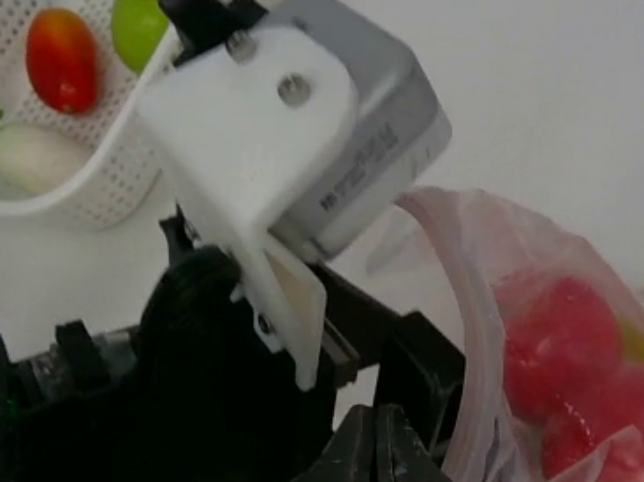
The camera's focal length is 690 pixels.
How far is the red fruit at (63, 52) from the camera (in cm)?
59.5
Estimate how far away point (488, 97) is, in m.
0.523
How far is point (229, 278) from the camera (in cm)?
16.2
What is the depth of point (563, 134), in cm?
49.8
